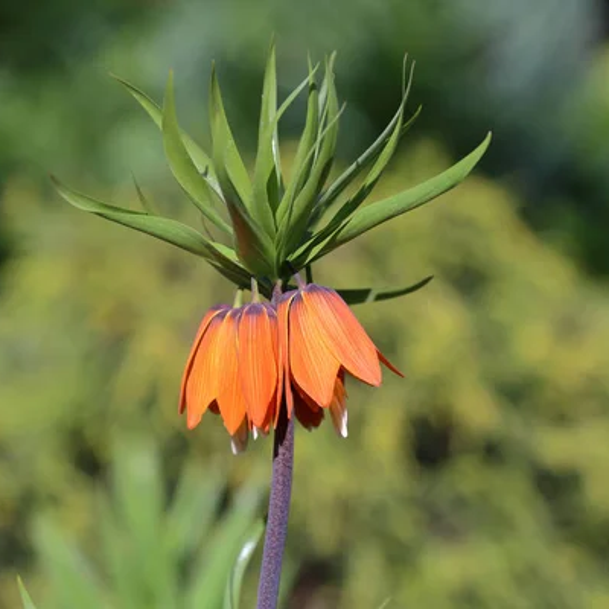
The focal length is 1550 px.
how long the drooping petal at pixel [283, 352] in real life
Give it in inches. Digits only. -> 2.0
how long the flower at pixel [323, 355] in real life
Give it in inches. Digits only. -> 2.3
how long the crown of leaves at pixel [265, 197] in real life
Give it in inches. Digits only. -> 6.3
how long the narrow green leaf at pixel [236, 189] in real life
Give it in inches. Digits only. -> 3.0
How wide should I open the fingers to get around the flower at pixel [323, 355]? Give it in inches. Digits only. -> 1.5
I need the width of the narrow green leaf at pixel [236, 189]. Give it in inches. Digits only. -> 0.4
Find the real distance, not the image one, between the drooping petal at pixel [283, 352] and the flower at pixel [323, 355]. Give it in inches. Digits only. -> 0.6
